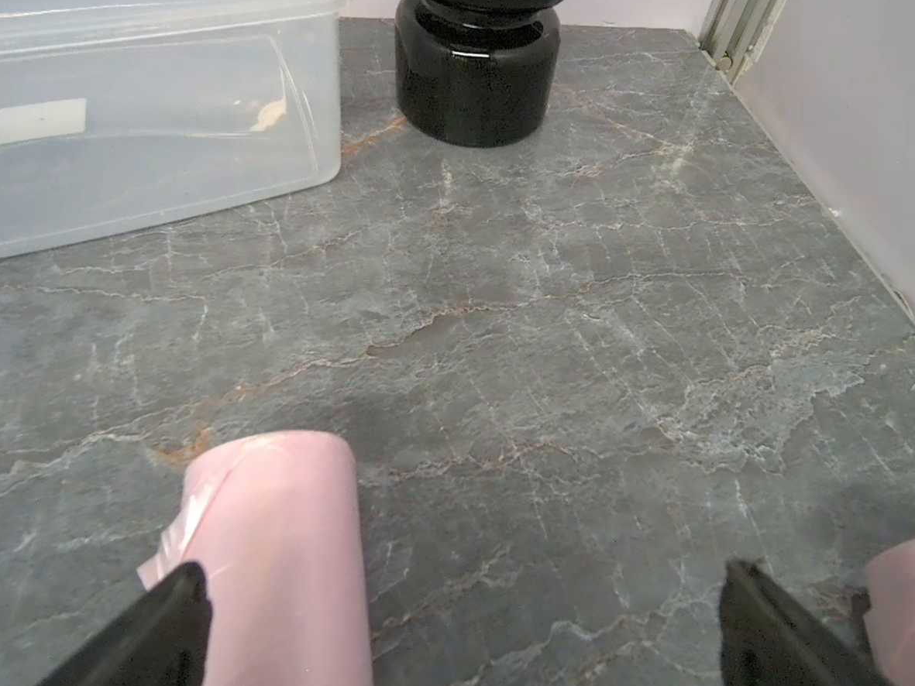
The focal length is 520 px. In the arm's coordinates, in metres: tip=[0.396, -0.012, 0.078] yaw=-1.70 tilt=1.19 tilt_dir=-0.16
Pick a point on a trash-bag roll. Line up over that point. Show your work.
Trash-bag roll: at (284, 573)
Spot straight below the gripper: (442, 666)
Error right in the picture ≈ -0.039 m
Error up in the picture ≈ 0.010 m
Picture right, in the arm's axes = (cos(yaw), sin(yaw)) = (cos(-1.70), sin(-1.70)) = (-0.129, -0.992)
Picture up, in the arm's axes = (-sin(yaw), cos(yaw)) = (0.992, -0.129)
Move = error right × picture right + error up × picture up = -0.039 × (-0.129, -0.992) + 0.010 × (0.992, -0.129) = (0.015, 0.037) m
Target = tip + move = (0.396, -0.012) + (0.015, 0.037) = (0.411, 0.025) m
Distance to move = √(0.015² + 0.037²) = 0.040 m
Lined up already (within 0.02 m)? 0.040 ≥ 0.02, so no
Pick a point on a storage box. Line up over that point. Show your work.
Storage box: at (35, 210)
Spot straight below the gripper: (442, 666)
Error right in the picture ≈ -0.168 m
Error up in the picture ≈ 0.136 m
Picture right, in the arm's axes = (cos(yaw), sin(yaw)) = (cos(-1.70), sin(-1.70)) = (-0.129, -0.992)
Picture up, in the arm's axes = (-sin(yaw), cos(yaw)) = (0.992, -0.129)
Move = error right × picture right + error up × picture up = -0.168 × (-0.129, -0.992) + 0.136 × (0.992, -0.129) = (0.157, 0.149) m
Target = tip + move = (0.396, -0.012) + (0.157, 0.149) = (0.553, 0.137) m
Distance to move = √(0.157² + 0.149²) = 0.216 m
Lined up already (within 0.02 m)? 0.216 ≥ 0.02, so no
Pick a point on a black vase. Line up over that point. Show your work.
Black vase: at (478, 9)
Spot straight below the gripper: (442, 666)
Error right in the picture ≈ 0.007 m
Error up in the picture ≈ 0.228 m
Picture right, in the arm's axes = (cos(yaw), sin(yaw)) = (cos(-1.70), sin(-1.70)) = (-0.129, -0.992)
Picture up, in the arm's axes = (-sin(yaw), cos(yaw)) = (0.992, -0.129)
Move = error right × picture right + error up × picture up = 0.007 × (-0.129, -0.992) + 0.228 × (0.992, -0.129) = (0.225, -0.036) m
Target = tip + move = (0.396, -0.012) + (0.225, -0.036) = (0.621, -0.048) m
Distance to move = √(0.225² + (-0.036)²) = 0.228 m
Lined up already (within 0.02 m)? 0.228 ≥ 0.02, so no
